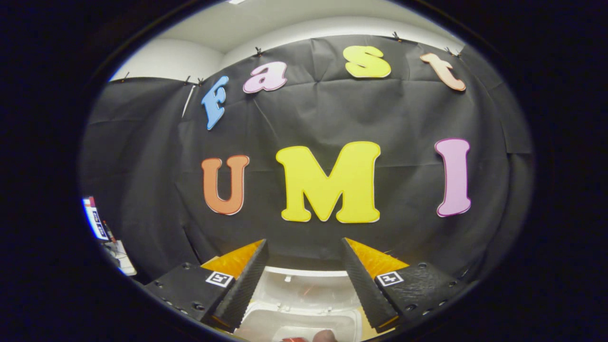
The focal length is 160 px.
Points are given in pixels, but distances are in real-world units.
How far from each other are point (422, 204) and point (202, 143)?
1.028m

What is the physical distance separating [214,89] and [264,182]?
29.49 inches

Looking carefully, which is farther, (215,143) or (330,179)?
(215,143)

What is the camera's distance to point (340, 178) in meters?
0.463

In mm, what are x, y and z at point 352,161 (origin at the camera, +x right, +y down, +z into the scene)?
(145, -50, 449)

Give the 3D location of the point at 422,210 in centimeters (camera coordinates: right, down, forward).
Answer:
(37.8, 12.9, 37.0)

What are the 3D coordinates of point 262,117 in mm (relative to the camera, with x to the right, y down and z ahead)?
(-172, -263, 547)

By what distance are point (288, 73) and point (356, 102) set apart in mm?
342

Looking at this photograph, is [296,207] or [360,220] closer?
[360,220]

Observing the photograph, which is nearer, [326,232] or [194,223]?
[326,232]

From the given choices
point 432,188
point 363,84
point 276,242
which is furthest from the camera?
point 276,242

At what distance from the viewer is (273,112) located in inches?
20.96

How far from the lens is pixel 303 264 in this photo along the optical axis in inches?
20.34

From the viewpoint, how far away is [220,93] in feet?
2.077

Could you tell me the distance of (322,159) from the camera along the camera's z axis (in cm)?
48.0

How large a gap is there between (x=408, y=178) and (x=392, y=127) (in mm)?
193

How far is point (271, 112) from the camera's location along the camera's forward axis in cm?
53.5

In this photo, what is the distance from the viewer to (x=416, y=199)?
0.380 meters

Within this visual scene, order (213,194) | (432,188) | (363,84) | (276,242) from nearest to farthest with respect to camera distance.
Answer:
(432,188) → (363,84) → (276,242) → (213,194)

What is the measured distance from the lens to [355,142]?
44.4 cm

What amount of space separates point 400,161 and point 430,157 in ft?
0.389

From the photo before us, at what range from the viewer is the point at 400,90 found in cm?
38.3

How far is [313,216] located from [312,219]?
0.50 inches
